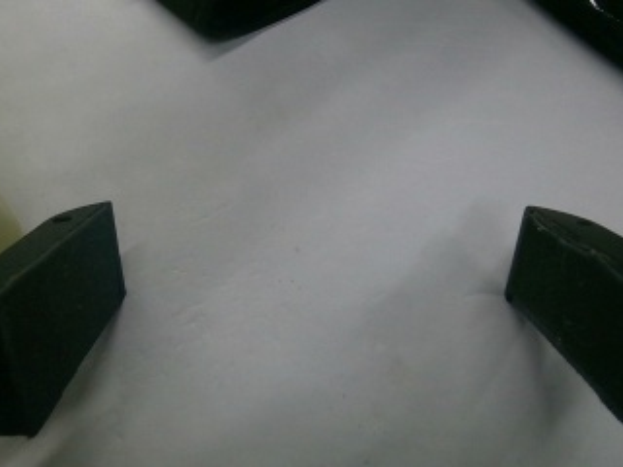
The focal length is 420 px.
What's the z-distance of the spot at (423, 337) from the camera, in cm?
roughly 9.6 cm
Measure how much further back the spot at (39, 22) is relative to the spot at (485, 306). I need it in cm.
roughly 2.7 cm
Quick check: how far is the spot at (39, 22) from the spot at (485, 306), in cm?
roughly 15.3 cm
Could you estimate how far the spot at (197, 41) is from the camera, in cm?
roughly 12.8 cm
Of the spot at (230, 141) and the spot at (139, 314), which has the smaller depth?
the spot at (139, 314)
